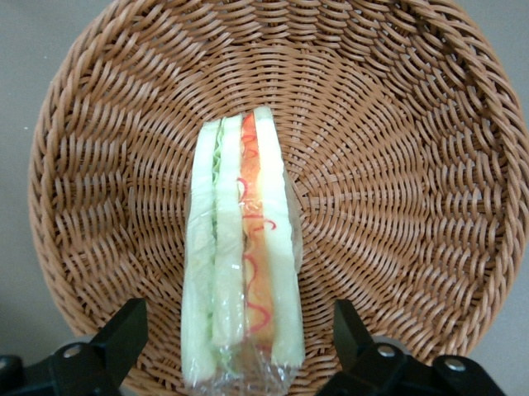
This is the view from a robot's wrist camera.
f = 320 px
In 3D, how far are the fingertips from the sandwich at 242,248? Measure in inches.

Distance from the fingertips to the sandwich at 242,248: 1.6 inches.

In 3D, how far are the fingertips from the basket at 396,164? Measure in inches.

Distance from the fingertips to the basket at 396,164: 5.5 inches.

